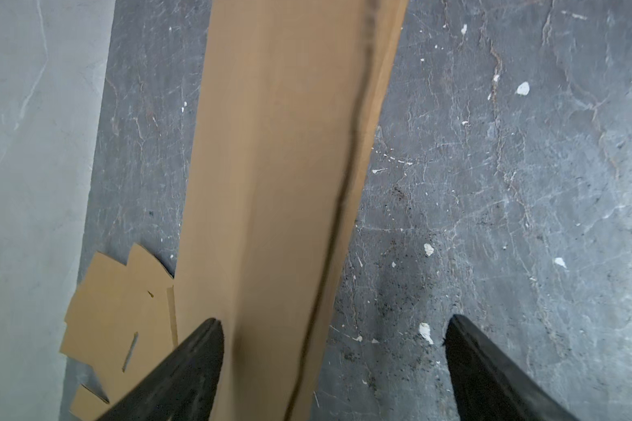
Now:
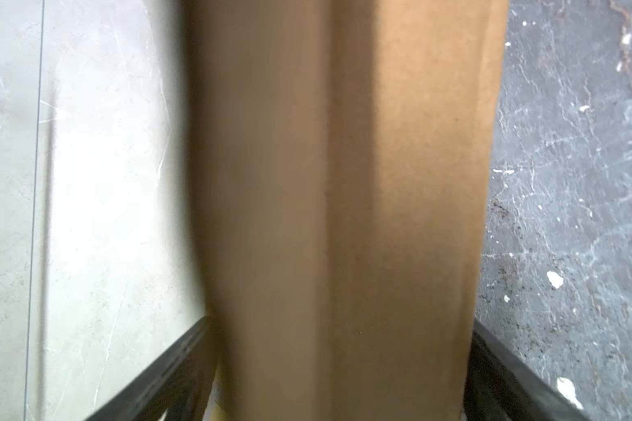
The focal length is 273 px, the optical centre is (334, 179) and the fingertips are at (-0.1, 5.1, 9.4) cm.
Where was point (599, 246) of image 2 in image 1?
[459, 225]
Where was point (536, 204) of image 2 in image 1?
[424, 191]
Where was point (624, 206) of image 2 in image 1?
[477, 198]
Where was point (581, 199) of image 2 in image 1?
[453, 190]
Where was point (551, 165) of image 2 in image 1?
[438, 162]
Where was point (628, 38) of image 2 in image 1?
[497, 77]
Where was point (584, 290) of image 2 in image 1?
[445, 257]
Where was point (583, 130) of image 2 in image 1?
[461, 139]
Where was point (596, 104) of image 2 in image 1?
[472, 121]
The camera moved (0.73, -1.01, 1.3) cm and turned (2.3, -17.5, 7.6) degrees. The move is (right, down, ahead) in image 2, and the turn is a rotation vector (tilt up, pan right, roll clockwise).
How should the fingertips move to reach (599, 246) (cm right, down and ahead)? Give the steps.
In image 1: (459, 225)
Lens distortion: small
Corrected for the turn = (459, 225) rotated by (-2.3, 17.5, -7.6) degrees = (590, 221)
Disparity in y = 221 - 246 = -25 px
Pixels from centre = 221 - 179 = 42 px
Depth = (focal length * move down - pixels from centre * move ahead) / disparity = (273 * (-1.01) - 42 * 1.3) / (-25) = (-275.73 - 54.6) / (-25) = -330.33 / (-25) = 13.2 cm
Right of the camera = (x - centre x) * depth / focal length = (599 - 334) * 13.2 / 273 = 12.8 cm
Down from the camera = (y - centre y) * depth / focal length = (246 - 179) * 13.2 / 273 = 3.2 cm
From the fingertips = (right, down, depth) - fingertips = (12.8, 3.2, 13.2) - (-0.1, 5.1, 9.4) = (12.9, -1.9, 3.8) cm
Between the fingers? no
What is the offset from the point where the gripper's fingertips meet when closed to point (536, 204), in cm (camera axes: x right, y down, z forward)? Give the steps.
In image 1: (424, 191)
Lens distortion: small
Corrected for the turn = (424, 191) rotated by (-2.3, 17.5, -7.6) degrees = (532, 185)
Disparity in y = 185 - 204 = -19 px
Pixels from centre = 185 - 179 = 6 px
Depth = (focal length * move down - pixels from centre * move ahead) / disparity = (273 * (-1.01) - 6 * 1.3) / (-19) = (-275.73 - 7.8) / (-19) = -283.53 / (-19) = 14.9 cm
Right of the camera = (x - centre x) * depth / focal length = (536 - 334) * 14.9 / 273 = 11.0 cm
Down from the camera = (y - centre y) * depth / focal length = (204 - 179) * 14.9 / 273 = 1.4 cm
From the fingertips = (right, down, depth) - fingertips = (11.0, 1.4, 14.9) - (-0.1, 5.1, 9.4) = (11.1, -3.7, 5.5) cm
Between the fingers? no
